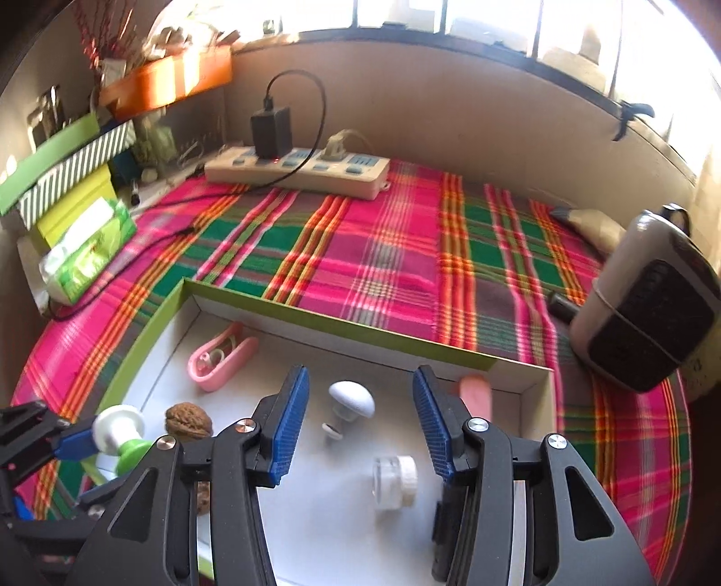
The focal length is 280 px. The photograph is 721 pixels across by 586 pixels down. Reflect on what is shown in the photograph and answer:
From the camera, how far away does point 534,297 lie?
8.47 inches

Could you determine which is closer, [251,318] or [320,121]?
[251,318]

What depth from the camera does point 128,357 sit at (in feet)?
0.40

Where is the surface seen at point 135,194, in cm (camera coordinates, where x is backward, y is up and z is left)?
(-31.6, 17.5, 35.9)

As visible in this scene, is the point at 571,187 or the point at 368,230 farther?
the point at 571,187

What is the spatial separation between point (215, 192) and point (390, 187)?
0.23 meters

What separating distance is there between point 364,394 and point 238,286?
0.14m

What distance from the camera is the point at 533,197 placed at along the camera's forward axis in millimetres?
361

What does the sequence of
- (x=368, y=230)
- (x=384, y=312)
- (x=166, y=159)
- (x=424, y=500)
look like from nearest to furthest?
(x=424, y=500) < (x=384, y=312) < (x=368, y=230) < (x=166, y=159)

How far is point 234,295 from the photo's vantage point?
0.518 feet

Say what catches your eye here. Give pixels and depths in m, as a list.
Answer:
- white knob (353, 398): 0.130 m
- box (154, 333): 0.141 m

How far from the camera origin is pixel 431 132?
36.1 cm

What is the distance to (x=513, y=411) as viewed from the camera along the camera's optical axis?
146 millimetres

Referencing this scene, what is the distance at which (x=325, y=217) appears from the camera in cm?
26.9

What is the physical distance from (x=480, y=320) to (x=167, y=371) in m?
0.23

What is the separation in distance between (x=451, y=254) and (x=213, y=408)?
0.23 metres

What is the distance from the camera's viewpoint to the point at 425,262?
0.23 m

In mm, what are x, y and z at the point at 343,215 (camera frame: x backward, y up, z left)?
(-274, 89, 15)
